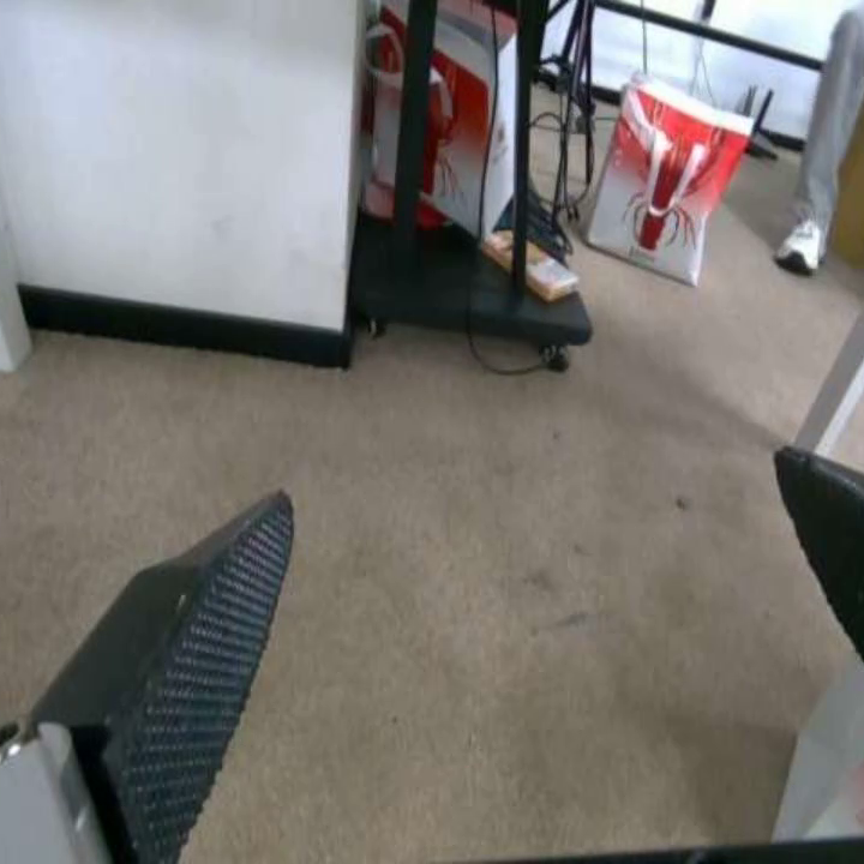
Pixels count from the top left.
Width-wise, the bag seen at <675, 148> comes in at 10.7 in.
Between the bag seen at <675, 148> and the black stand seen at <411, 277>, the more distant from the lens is the bag.
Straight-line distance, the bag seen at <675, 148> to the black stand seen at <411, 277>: 28.5 in.
